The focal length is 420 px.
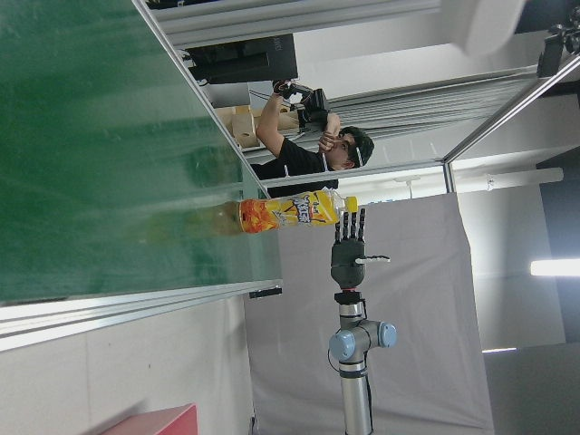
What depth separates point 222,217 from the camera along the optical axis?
617mm

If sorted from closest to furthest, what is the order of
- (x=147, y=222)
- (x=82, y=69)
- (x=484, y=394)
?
(x=82, y=69)
(x=147, y=222)
(x=484, y=394)

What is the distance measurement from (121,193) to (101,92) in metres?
0.068

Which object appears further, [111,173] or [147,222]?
[147,222]

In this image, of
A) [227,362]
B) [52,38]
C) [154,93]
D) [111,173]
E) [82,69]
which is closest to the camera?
[52,38]

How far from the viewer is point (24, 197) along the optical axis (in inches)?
7.51

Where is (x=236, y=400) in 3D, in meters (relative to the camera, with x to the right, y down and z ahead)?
(-0.181, 0.611, 1.395)

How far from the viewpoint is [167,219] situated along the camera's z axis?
0.378 meters

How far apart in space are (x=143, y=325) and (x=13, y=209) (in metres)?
0.640

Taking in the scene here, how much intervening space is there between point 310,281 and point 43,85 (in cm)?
152.7

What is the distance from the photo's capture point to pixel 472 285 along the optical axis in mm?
1660

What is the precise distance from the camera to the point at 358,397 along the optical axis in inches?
46.21

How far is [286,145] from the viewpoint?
76.15 inches

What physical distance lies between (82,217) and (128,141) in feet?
0.308

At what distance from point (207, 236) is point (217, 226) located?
2.11 inches

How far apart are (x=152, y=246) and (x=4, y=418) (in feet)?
0.891

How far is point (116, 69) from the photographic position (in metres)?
0.309

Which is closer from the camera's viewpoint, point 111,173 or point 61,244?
point 61,244

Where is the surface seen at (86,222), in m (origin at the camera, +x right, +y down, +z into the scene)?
(-0.118, 0.003, 0.241)

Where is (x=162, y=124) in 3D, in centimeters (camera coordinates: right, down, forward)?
(-12.2, -8.7, 39.7)

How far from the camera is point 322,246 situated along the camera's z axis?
67.32 inches

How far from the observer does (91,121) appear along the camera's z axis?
0.856 feet

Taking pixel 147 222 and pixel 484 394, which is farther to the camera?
pixel 484 394
